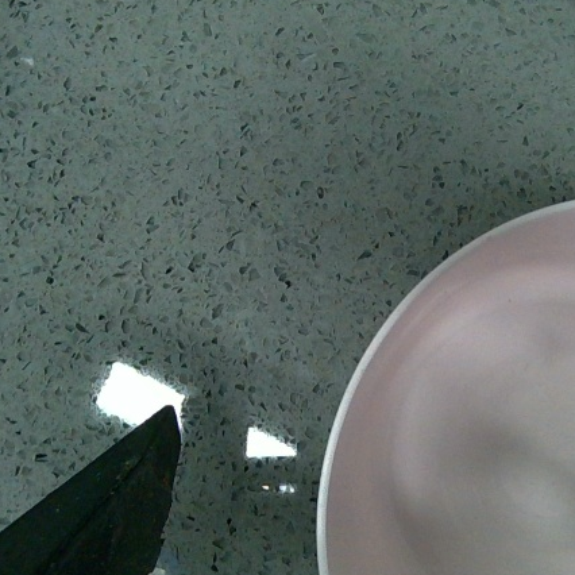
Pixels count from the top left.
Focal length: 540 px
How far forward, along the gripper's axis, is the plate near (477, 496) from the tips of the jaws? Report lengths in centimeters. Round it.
2 cm

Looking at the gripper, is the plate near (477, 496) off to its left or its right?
right

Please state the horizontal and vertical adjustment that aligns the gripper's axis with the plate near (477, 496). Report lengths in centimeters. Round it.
right: 3 cm, down: 4 cm

